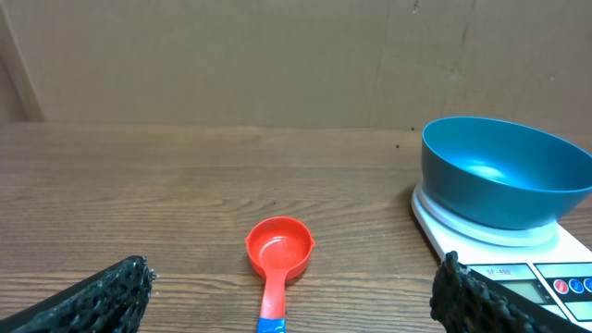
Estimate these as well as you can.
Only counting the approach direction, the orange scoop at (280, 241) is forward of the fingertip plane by 0.18 m.
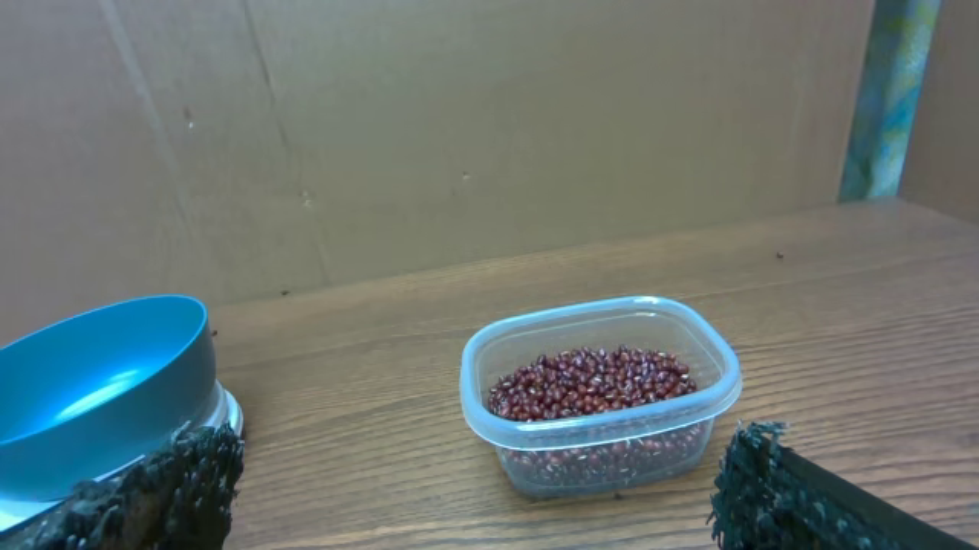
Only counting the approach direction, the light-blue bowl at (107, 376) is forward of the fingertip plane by 0.25 m.
